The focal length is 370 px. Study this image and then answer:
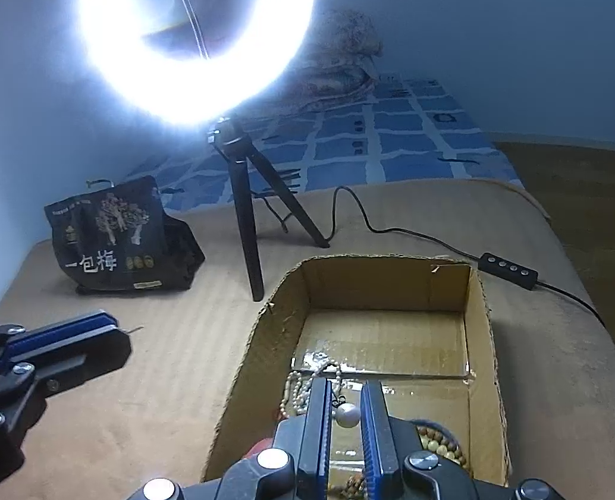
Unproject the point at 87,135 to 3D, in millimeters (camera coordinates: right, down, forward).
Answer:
(-614, -334, 852)

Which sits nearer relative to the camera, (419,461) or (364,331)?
(419,461)

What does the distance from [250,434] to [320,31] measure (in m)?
1.03

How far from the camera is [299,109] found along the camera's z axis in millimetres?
1102

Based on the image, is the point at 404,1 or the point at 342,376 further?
the point at 404,1

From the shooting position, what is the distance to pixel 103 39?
12.36 inches

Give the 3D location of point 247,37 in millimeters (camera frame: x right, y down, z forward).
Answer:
(-58, -194, 289)

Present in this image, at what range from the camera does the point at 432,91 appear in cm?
115.9

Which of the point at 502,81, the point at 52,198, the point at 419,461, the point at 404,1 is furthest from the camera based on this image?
the point at 502,81

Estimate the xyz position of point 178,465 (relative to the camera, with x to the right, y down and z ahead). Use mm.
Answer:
(-113, 176, 255)

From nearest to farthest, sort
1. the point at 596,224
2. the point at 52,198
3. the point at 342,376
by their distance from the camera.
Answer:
1. the point at 342,376
2. the point at 52,198
3. the point at 596,224

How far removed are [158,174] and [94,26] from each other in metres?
0.64

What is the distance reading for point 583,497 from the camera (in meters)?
0.16

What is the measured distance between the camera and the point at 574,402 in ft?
0.74

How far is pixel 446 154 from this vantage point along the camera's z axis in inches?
26.66

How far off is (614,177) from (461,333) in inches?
58.98

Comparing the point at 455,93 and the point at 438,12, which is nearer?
the point at 438,12

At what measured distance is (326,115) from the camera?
1.03 m

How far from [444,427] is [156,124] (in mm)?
1277

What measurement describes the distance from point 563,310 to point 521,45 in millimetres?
1502

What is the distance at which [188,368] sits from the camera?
0.34 m

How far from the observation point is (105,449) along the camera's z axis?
27.4 cm

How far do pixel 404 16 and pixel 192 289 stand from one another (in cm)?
142.0
